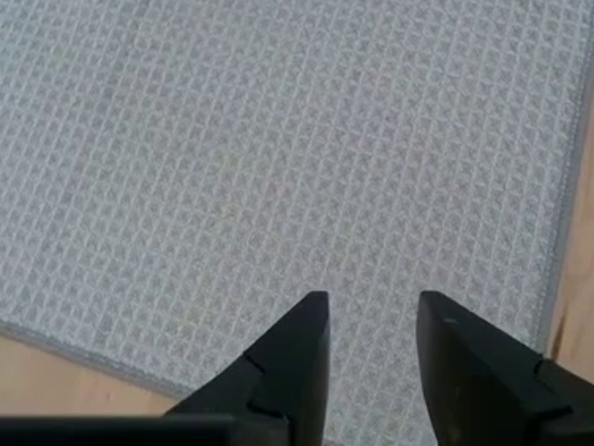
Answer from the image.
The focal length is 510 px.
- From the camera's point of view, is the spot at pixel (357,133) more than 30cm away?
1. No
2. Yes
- 1
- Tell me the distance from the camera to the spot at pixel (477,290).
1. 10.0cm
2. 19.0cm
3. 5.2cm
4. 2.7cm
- 2
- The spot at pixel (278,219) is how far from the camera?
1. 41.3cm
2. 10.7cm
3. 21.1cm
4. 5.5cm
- 3
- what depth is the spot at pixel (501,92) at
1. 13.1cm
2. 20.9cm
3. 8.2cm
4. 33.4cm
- 2
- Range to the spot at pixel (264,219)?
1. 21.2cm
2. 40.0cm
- 1
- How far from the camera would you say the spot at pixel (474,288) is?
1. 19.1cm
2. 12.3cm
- 1
